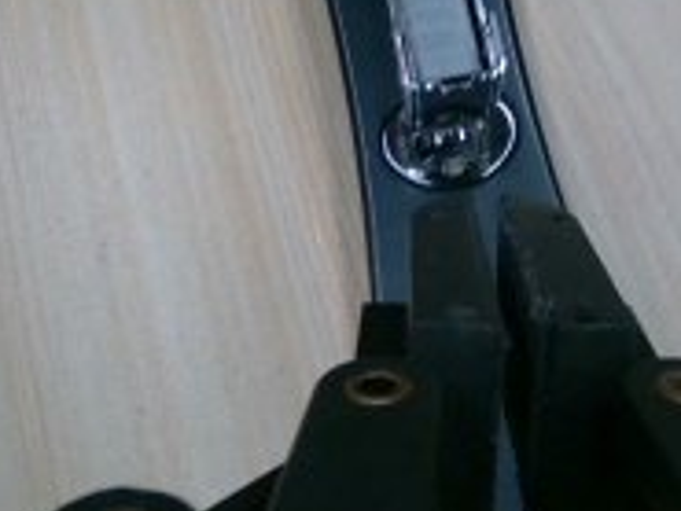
Prompt: what is distance of point 329,31 to the camera
(in inches) No need to be exact.
Response: 8 in.

Prompt: Give me the range from the camera to point 311,93. (in inches) No need to be exact.
Response: Roughly 7 in from the viewpoint.

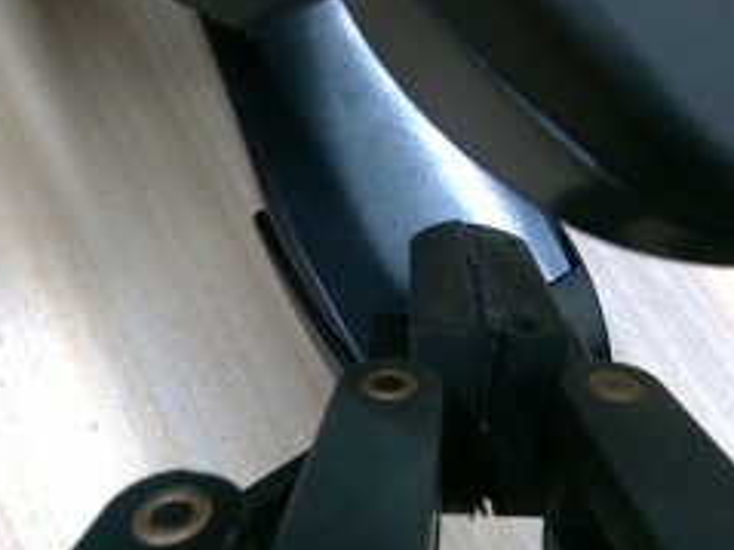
Prompt: what is distance of point 19,201 to the camera
(in inches) No need to be exact.
Response: 5 in.

Prompt: Give me the range from the camera to point 689,327. (in inches) No need to be exact.
Response: Roughly 5 in from the viewpoint.

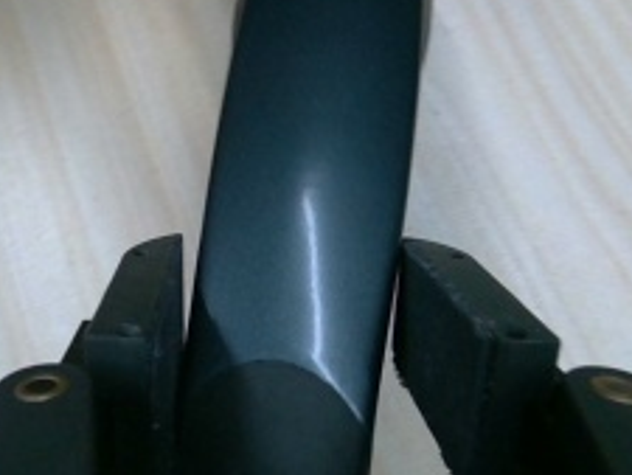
Prompt: what is distance of point 276,434 to the camera
(in inches) No need to be exact.
Response: 3 in.

Prompt: Give me the range from the camera to point 80,425. (in inches) No need to be exact.
Response: Roughly 2 in from the viewpoint.

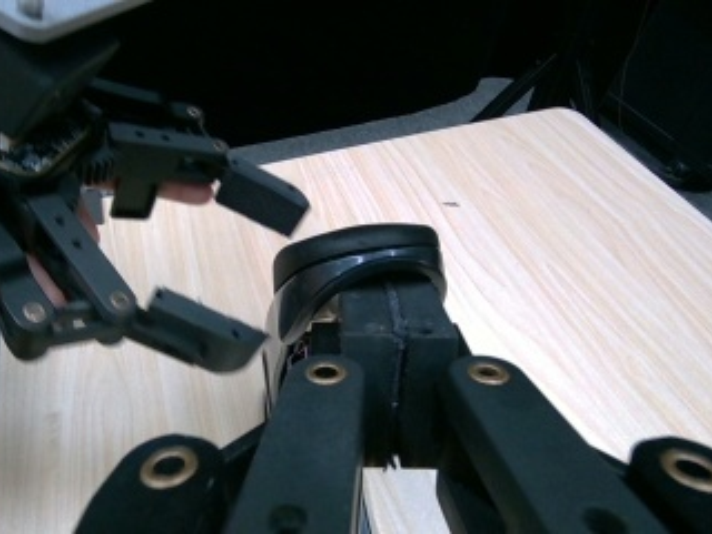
Prompt: what is distance of point 305,190 to the camera
(in inches) No need to be exact.
Response: 18 in.

Prompt: Give me the range from the camera to point 72,250. (in inches) No need to be exact.
Response: Roughly 6 in from the viewpoint.

